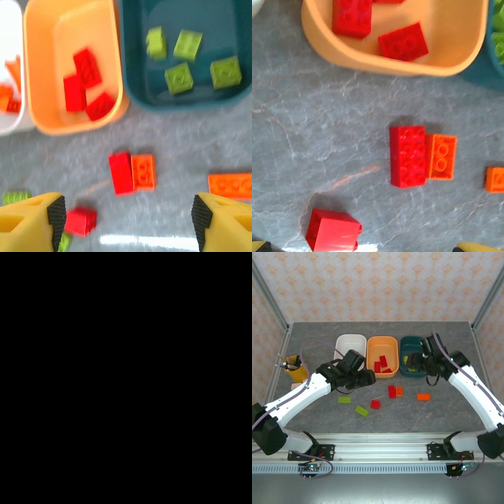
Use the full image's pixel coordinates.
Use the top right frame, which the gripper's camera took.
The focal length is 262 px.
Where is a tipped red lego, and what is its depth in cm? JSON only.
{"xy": [333, 231], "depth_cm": 22.8}
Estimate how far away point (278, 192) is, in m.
0.238
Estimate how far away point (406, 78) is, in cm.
28.0
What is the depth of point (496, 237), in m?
0.358
